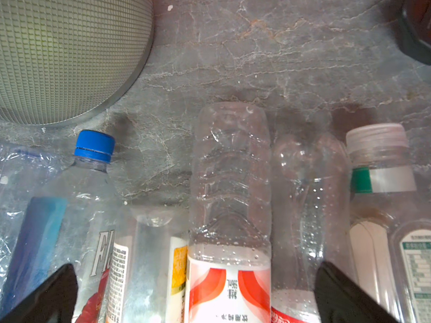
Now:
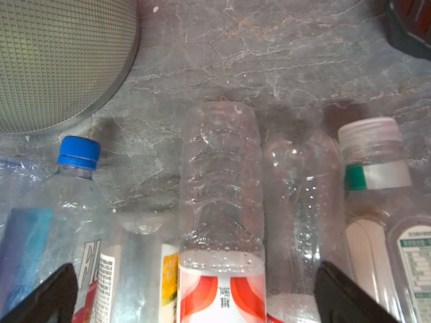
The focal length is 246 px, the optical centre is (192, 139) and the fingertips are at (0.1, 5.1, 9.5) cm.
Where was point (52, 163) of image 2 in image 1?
[67, 155]
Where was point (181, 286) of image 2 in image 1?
[190, 277]
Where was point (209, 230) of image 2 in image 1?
[218, 226]
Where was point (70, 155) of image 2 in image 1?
[87, 148]
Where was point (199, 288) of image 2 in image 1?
[208, 280]
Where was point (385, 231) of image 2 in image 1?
[388, 234]
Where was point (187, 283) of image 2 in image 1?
[197, 274]
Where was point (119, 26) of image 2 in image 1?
[135, 24]
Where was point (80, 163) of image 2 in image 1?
[96, 156]
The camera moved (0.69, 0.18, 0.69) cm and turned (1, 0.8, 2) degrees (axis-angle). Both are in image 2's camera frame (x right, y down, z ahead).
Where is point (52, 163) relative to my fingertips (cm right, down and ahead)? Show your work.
Match in image 1: (67, 155)
Lens distortion: small, but non-square pixels can throw off triangulation
Estimated depth: about 24.0 cm
Right of the camera = (x - centre x) * depth / focal length = (52 - 192) * 24.0 / 246 = -13.7 cm
Down from the camera = (y - centre y) * depth / focal length = (163 - 139) * 24.0 / 246 = 2.3 cm
Offset = (right, down, depth) - fingertips = (-13.7, 2.3, 24.0) - (0.1, 5.1, 9.5) = (-13.8, -2.8, 14.5) cm
Between the fingers? no
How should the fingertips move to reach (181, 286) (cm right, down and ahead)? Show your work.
Match in image 1: (190, 277)
Lens distortion: small, but non-square pixels can throw off triangulation
Estimated depth: about 15.8 cm
Right of the camera: about -0.7 cm
Down from the camera: about 8.8 cm
Offset = (right, down, depth) - fingertips = (-0.7, 8.8, 15.8) - (0.1, 5.1, 9.5) = (-0.8, 3.7, 6.3) cm
Between the fingers? no
